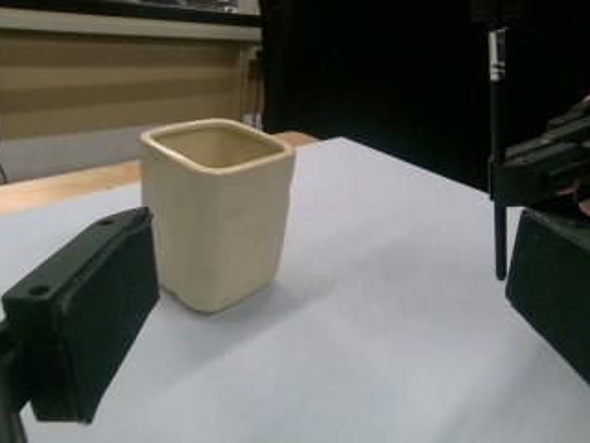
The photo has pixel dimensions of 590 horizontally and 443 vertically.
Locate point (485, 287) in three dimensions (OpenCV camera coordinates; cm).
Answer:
(16.7, 5.7, 35.2)

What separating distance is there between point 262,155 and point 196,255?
8.8cm

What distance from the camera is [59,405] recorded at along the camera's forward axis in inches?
2.55

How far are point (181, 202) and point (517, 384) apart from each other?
0.24 metres

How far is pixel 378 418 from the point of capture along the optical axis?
22.5 centimetres

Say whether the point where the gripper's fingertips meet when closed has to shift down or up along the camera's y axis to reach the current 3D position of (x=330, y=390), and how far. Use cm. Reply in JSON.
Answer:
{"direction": "down", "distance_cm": 9.8}

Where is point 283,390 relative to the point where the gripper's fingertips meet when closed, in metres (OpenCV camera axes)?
(-0.016, 0.096, 0.121)

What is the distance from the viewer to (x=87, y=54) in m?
1.41

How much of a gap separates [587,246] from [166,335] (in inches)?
9.26

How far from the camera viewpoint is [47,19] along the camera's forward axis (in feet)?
4.17

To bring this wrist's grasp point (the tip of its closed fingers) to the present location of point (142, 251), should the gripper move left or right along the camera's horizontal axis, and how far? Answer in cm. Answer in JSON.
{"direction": "left", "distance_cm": 4.3}

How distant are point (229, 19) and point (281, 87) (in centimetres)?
32.0

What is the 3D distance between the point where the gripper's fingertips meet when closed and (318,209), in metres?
0.33

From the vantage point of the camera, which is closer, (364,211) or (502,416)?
(502,416)

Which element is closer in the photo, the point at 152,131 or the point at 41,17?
the point at 152,131

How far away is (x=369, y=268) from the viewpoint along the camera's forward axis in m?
0.35

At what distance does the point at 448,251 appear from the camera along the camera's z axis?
39.5 centimetres

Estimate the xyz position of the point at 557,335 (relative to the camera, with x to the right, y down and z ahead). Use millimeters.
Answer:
(56, 24, 85)

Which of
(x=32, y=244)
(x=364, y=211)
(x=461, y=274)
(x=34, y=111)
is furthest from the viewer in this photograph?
(x=34, y=111)

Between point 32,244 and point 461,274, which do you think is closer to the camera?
point 32,244

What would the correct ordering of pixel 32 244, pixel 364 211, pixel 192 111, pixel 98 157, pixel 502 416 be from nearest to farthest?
pixel 502 416 < pixel 32 244 < pixel 364 211 < pixel 98 157 < pixel 192 111

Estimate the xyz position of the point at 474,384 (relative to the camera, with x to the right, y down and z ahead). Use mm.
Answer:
(114, 104, 255)

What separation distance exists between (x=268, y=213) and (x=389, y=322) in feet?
0.41

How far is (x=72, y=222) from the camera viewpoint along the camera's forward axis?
0.35 metres

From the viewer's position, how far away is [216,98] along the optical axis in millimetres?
1879

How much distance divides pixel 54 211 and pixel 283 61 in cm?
130.5

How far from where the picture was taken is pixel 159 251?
0.886ft
